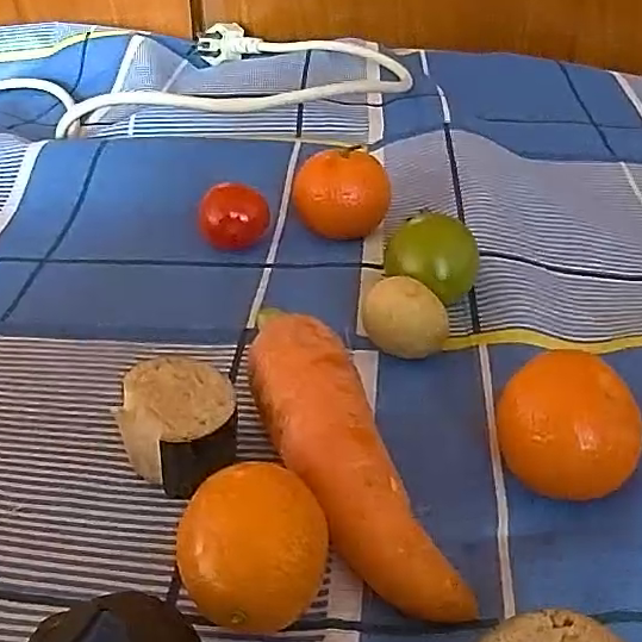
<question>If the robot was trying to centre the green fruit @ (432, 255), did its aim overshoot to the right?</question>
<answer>No</answer>
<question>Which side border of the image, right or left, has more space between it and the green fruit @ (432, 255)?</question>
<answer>Left</answer>
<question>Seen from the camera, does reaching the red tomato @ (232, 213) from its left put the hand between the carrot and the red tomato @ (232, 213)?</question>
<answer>No</answer>
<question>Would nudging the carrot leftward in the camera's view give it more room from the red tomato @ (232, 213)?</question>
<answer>No</answer>
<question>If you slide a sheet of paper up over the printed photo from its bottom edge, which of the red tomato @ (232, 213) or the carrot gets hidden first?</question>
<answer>The carrot</answer>
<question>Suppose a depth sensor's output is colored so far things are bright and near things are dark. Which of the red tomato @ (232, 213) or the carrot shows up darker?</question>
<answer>The carrot</answer>
